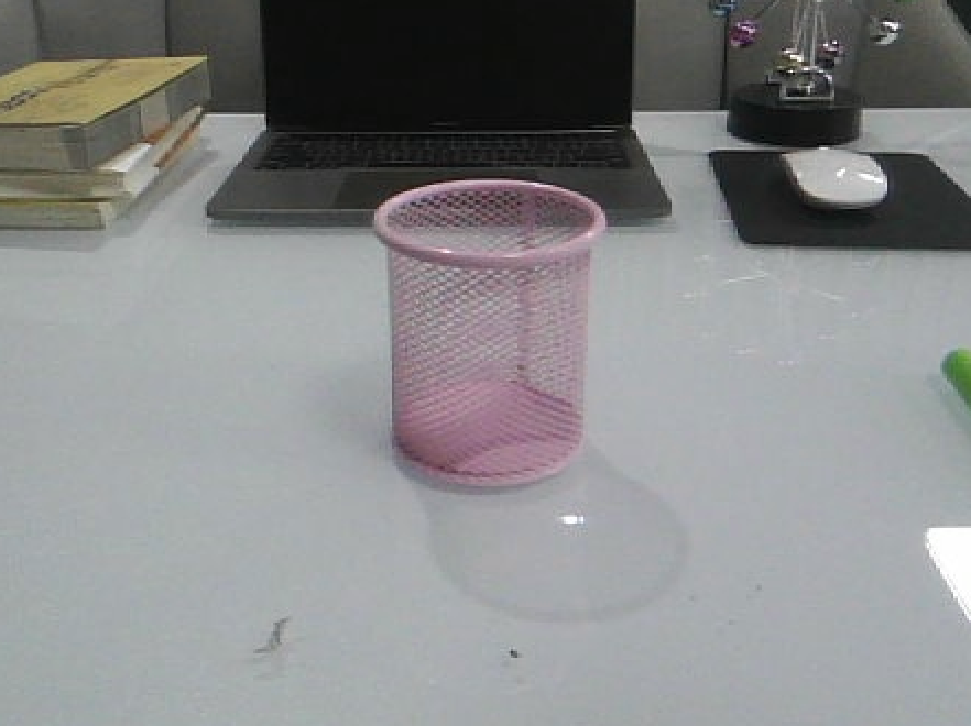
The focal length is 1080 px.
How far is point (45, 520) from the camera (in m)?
0.409
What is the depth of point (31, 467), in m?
0.442
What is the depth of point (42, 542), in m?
0.395
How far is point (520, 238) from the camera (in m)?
0.460
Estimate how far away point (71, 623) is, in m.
0.355
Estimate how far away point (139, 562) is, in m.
0.384
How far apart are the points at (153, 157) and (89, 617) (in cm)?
46.9
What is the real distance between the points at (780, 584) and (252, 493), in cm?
20.0
